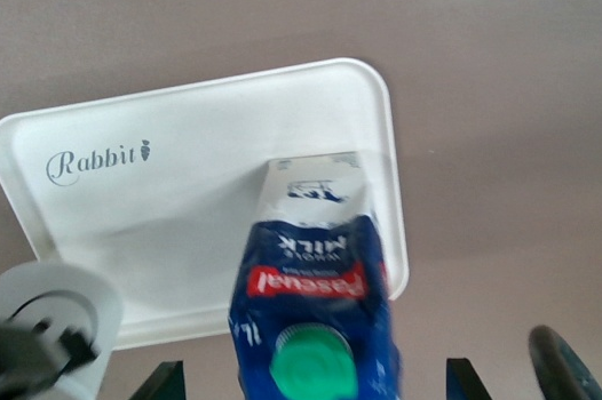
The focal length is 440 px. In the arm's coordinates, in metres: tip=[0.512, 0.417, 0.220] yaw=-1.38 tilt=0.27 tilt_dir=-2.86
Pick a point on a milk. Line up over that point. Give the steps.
Milk: pixel (314, 329)
Going straight down, the gripper lands at: (316, 342)
Gap right in the picture ≈ -0.002 m
Gap up in the picture ≈ 0.002 m
Picture right, in the arm's axes = (cos(yaw), sin(yaw)) = (cos(-1.38), sin(-1.38)) = (0.190, -0.982)
Picture up, in the arm's axes = (-sin(yaw), cos(yaw)) = (0.982, 0.190)
Move = gap right × picture right + gap up × picture up = -0.002 × (0.190, -0.982) + 0.002 × (0.982, 0.190) = (0.002, 0.002) m
New position = tip + move = (0.512, 0.417) + (0.002, 0.002) = (0.514, 0.419) m
Distance to move = √(0.002² + 0.002²) = 0.003 m
Lined up before the move (within 0.02 m)? 0.003 < 0.02, so yes
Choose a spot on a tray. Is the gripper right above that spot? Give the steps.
Tray: pixel (183, 216)
Going straight down, the gripper lands at: (316, 342)
Gap right in the picture ≈ -0.117 m
Gap up in the picture ≈ -0.030 m (measured parallel to the ground, though from here the point appears above the landing spot)
Picture right, in the arm's axes = (cos(yaw), sin(yaw)) = (cos(-1.38), sin(-1.38)) = (0.190, -0.982)
Picture up, in the arm's axes = (-sin(yaw), cos(yaw)) = (0.982, 0.190)
Move = gap right × picture right + gap up × picture up = -0.117 × (0.190, -0.982) + (-0.030) × (0.982, 0.190) = (-0.052, 0.109) m
New position = tip + move = (0.512, 0.417) + (-0.052, 0.109) = (0.460, 0.526) m
Distance to move = √((-0.052)² + 0.109²) = 0.121 m
Lined up (within 0.02 m)? 0.121 ≥ 0.02, so no
